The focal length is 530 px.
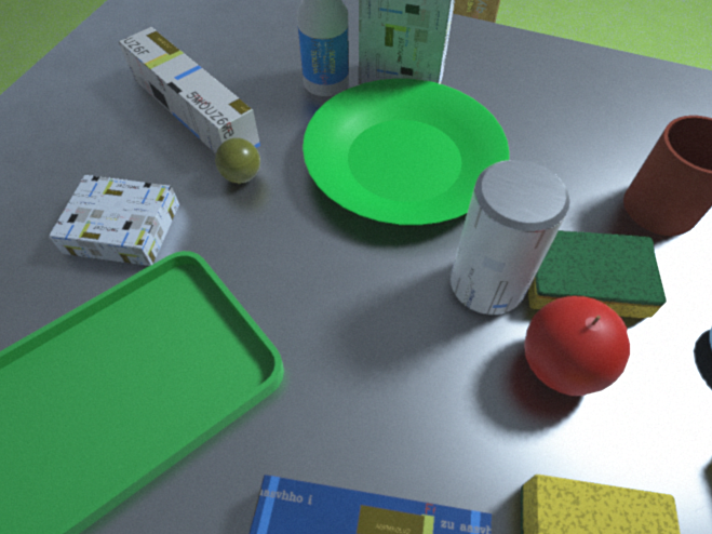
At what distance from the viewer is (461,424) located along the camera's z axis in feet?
1.299

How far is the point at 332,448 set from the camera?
387 millimetres

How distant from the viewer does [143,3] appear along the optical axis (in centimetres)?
71.3

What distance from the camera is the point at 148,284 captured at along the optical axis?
46.4 centimetres

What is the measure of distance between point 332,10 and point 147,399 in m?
0.404

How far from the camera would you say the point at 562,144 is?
0.567 meters

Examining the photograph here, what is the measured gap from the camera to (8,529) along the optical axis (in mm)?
354

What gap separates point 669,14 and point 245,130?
199.5 centimetres

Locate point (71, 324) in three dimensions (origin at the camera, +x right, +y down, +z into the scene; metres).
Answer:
(-0.233, 0.048, 0.438)

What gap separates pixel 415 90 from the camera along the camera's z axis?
0.587 metres

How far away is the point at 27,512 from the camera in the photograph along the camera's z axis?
1.181ft

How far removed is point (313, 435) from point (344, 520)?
0.245ft

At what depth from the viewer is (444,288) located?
465 mm

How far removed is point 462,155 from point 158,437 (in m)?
0.388

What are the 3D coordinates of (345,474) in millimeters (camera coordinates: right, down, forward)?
(-8, 149, 376)

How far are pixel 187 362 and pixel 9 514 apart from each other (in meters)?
0.151

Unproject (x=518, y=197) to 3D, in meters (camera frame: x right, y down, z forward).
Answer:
(0.111, -0.048, 0.363)
